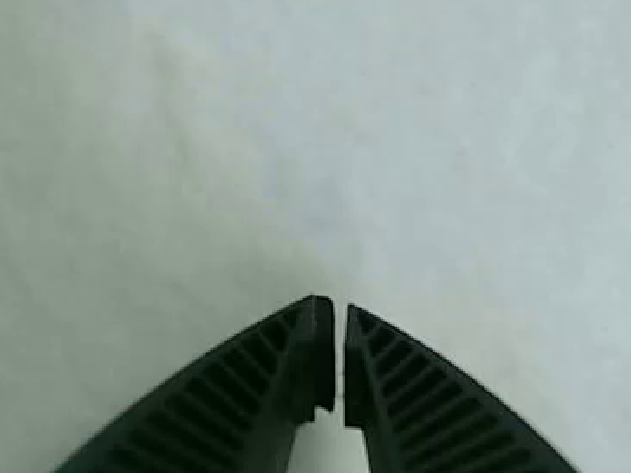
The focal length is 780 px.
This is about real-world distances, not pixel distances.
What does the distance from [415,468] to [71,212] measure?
0.081 meters

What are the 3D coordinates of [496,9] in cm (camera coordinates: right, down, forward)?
(3.3, -4.1, 13.9)

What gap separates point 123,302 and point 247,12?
0.056 metres

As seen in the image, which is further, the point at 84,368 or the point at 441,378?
the point at 84,368

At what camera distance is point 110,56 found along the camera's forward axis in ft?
0.474

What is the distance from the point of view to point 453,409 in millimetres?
101

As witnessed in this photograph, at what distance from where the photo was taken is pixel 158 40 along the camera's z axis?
0.472 ft

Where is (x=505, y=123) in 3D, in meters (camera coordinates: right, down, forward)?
(0.034, -0.020, 0.138)

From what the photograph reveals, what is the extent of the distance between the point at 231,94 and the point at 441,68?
3.8cm

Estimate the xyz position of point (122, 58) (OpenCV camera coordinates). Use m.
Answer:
(-0.035, -0.032, 0.144)

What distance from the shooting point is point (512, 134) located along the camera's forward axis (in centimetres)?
13.8

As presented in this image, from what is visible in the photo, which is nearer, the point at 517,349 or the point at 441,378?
the point at 441,378

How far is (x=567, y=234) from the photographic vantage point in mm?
136

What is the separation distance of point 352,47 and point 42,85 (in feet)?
0.185

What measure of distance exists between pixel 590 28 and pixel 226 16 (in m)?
0.066

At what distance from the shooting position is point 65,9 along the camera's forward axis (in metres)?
0.146

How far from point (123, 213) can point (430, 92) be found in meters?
0.059

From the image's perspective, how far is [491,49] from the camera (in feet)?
0.456

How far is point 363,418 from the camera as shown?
112 millimetres

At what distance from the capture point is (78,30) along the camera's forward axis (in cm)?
14.5
